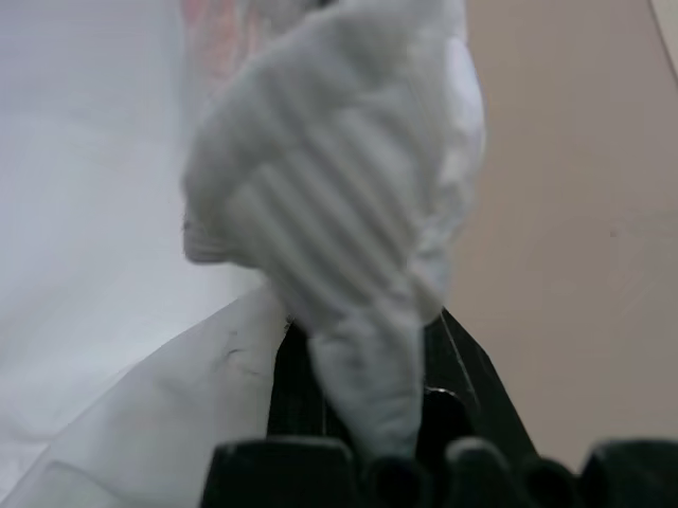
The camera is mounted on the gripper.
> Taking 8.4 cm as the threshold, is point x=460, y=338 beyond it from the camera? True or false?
False
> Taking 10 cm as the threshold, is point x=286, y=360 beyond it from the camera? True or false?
False
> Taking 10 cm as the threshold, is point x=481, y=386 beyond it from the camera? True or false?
False
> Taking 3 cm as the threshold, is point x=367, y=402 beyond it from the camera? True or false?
True
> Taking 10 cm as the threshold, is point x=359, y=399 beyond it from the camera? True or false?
False
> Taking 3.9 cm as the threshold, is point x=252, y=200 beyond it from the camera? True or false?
True
